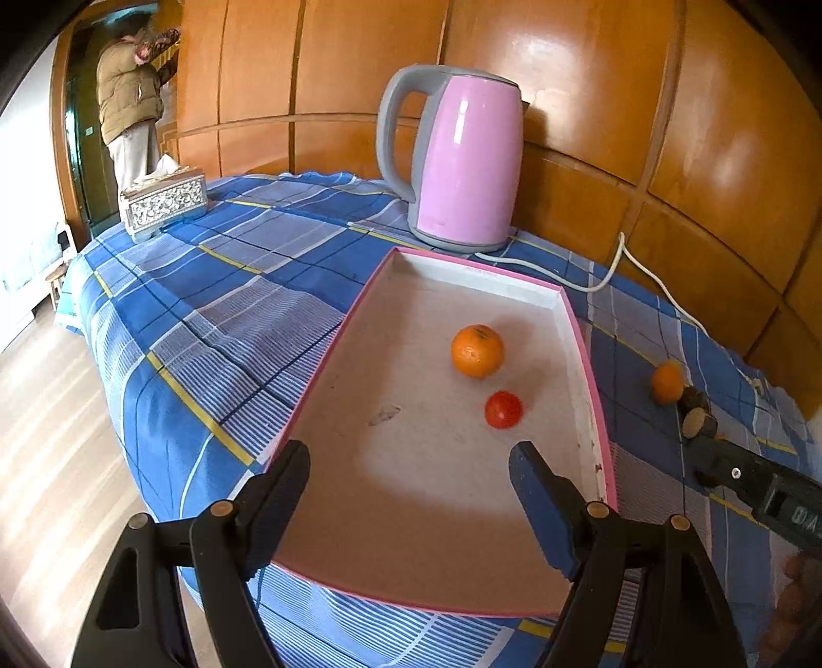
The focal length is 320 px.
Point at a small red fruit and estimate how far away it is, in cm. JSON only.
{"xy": [503, 407], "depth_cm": 19.8}
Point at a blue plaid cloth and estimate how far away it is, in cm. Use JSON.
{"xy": [209, 323], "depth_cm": 25.1}
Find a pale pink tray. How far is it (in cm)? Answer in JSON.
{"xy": [409, 513], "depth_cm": 15.9}
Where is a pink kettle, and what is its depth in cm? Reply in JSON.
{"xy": [461, 193], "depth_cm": 34.4}
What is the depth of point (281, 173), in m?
0.688
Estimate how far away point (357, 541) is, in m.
0.144
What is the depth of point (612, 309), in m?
0.363
